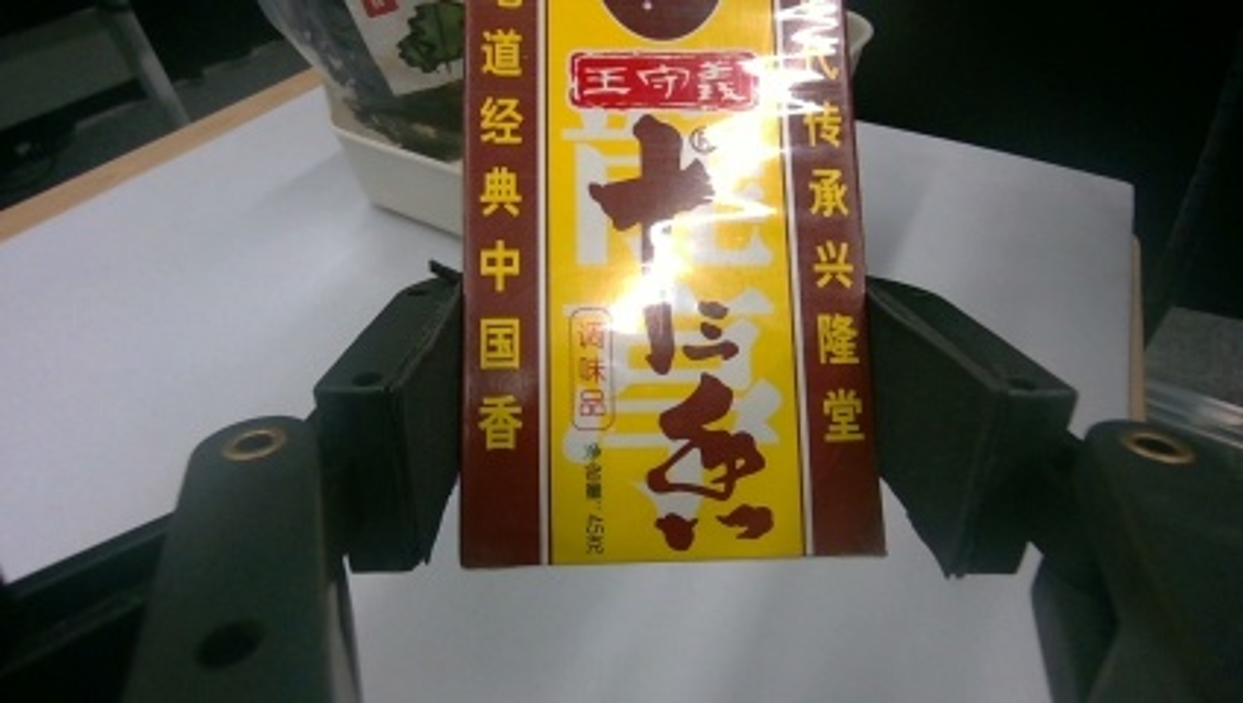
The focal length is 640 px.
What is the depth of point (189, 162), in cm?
38.2
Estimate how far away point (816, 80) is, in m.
0.09
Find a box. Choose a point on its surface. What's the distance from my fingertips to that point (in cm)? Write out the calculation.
Where the fingertips would meet: pixel (649, 324), depth: about 10.8 cm
Box: pixel (669, 443), depth: about 8.1 cm
Ahead = object depth - fingertip depth = 8.1 - 10.8 = -2.7 cm
Right of the fingertips: about 0.1 cm
Down from the fingertips: about 1.6 cm
Distance = sqrt(ahead^2 + right^2 + down^2) = sqrt((-2.7)^2 + 0.1^2 + 1.6^2) = 3.1 cm
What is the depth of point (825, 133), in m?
0.09
